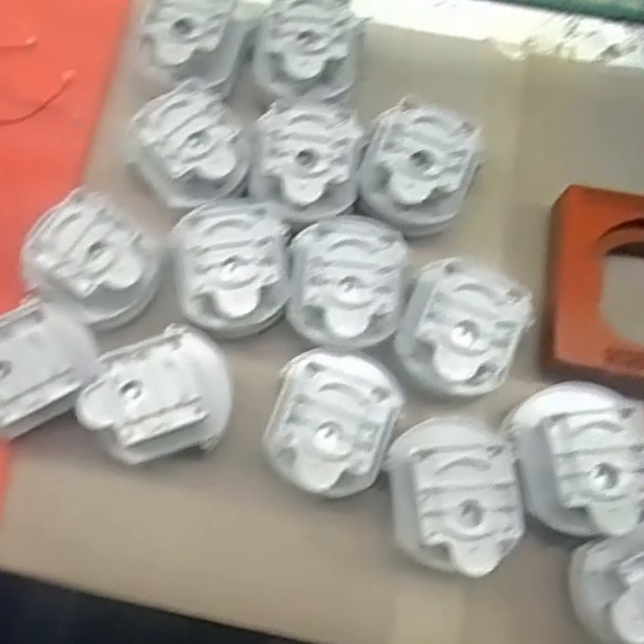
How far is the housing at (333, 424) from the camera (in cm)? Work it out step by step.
Opposite edges: (354, 354), (308, 493)
True size ≈ 7.2 cm
Size in the image = √((354 − 308)² + (493 − 354)²) = 146 px
Focal length ≈ 740 px
Depth = focal length × true size / size in the image = 740 × 7.2 / 146 = 36.5 cm
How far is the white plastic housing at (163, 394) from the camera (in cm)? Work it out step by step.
Opposite edges: (75, 401), (232, 401)
True size ≈ 7.8 cm
Size in the image = 232 − 75 = 157 px
Depth = focal length × true size / size in the image = 740 × 7.8 / 157 = 36.8 cm
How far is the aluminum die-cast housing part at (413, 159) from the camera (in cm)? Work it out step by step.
Opposite edges: (450, 109), (405, 234)
True size ≈ 7.2 cm
Size in the image = √((450 − 405)² + (234 − 109)²) = 133 px
Depth = focal length × true size / size in the image = 740 × 7.2 / 133 = 40.1 cm
